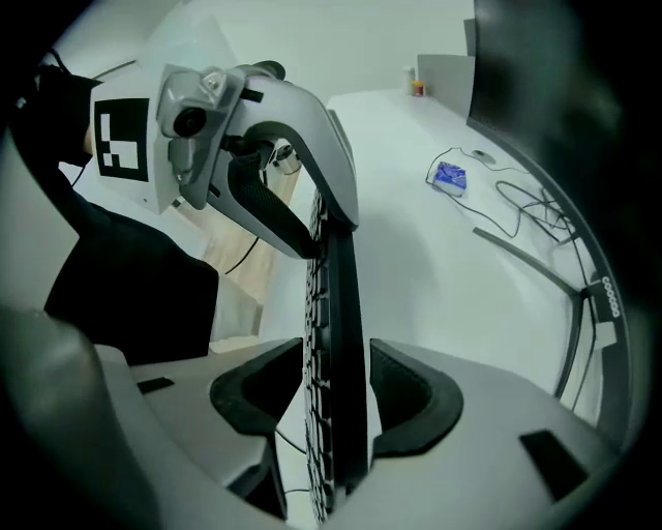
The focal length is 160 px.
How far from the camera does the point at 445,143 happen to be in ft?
1.004

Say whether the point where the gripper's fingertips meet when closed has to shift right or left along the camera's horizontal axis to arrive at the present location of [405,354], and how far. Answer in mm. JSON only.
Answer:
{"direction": "right", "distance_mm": 48}

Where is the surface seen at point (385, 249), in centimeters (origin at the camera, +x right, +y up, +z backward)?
(7.4, 2.0, -21.5)

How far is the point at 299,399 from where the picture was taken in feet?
0.508

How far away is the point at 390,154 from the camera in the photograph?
319 mm

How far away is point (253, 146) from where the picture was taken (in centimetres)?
7.9

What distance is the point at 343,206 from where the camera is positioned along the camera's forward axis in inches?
3.69

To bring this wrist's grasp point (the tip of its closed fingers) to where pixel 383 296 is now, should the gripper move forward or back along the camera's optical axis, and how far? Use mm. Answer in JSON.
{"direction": "forward", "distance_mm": 82}

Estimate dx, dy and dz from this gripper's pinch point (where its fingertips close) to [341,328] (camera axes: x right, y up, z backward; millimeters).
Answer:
(12, 12, 13)

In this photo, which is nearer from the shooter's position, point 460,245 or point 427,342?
point 427,342

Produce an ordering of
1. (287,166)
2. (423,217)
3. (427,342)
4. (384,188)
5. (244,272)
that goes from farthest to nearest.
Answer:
(287,166) > (244,272) > (384,188) > (423,217) > (427,342)

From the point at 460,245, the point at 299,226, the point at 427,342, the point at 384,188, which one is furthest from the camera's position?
the point at 384,188

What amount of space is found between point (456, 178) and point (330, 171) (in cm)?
27.9

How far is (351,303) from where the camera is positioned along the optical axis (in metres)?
0.101

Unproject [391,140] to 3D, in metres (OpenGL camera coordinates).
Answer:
(0.160, 0.341, -0.351)

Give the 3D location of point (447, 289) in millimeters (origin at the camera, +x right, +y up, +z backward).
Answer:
(143, -32, -170)

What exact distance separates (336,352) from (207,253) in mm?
2214

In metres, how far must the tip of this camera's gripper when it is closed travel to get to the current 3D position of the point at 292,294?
0.123

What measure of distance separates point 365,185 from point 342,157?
0.235 m

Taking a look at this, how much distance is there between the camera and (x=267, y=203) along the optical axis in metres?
0.112

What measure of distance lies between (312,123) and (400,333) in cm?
20.4

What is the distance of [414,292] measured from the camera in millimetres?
181

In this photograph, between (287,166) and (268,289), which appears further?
(287,166)

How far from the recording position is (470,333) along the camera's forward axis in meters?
0.140

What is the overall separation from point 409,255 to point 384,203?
0.350ft

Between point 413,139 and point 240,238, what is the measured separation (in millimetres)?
1727

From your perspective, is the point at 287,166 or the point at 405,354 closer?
the point at 405,354
